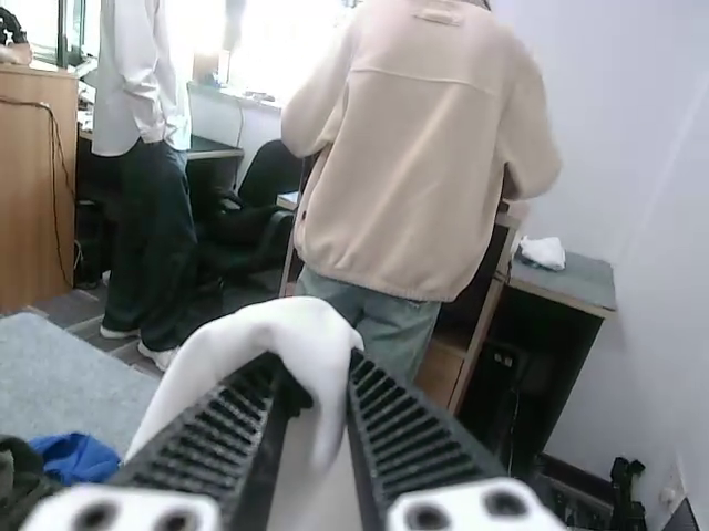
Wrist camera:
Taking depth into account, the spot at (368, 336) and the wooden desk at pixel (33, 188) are 1.57 meters apart.
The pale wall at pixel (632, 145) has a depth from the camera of 1.49 meters.
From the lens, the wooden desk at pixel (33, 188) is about 1.94 meters away.
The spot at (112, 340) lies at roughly 1.96 meters from the camera.
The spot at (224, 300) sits 2.13 meters from the camera.
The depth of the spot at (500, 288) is 1.25 meters.
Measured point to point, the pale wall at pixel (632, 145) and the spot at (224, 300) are 1.59 meters apart.
